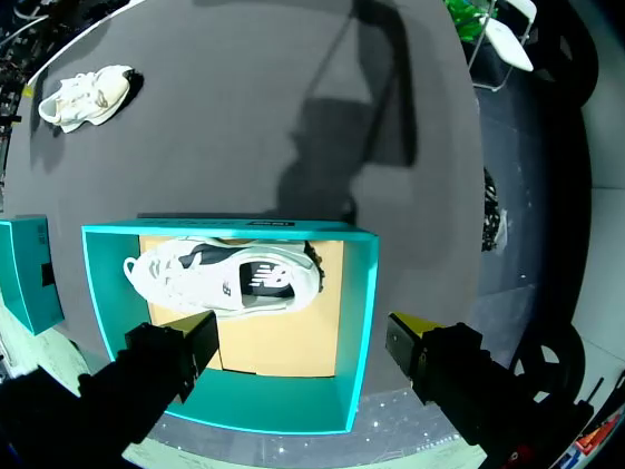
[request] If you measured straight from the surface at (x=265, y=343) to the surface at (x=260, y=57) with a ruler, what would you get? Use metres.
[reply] about 0.497 m
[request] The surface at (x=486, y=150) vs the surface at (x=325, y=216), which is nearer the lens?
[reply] the surface at (x=325, y=216)
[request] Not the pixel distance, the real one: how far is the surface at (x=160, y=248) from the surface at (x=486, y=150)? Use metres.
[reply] about 1.608 m
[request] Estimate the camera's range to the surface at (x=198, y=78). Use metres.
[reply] about 0.314 m
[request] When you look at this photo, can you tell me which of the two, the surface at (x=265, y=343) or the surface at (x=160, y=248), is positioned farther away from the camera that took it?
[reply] the surface at (x=265, y=343)
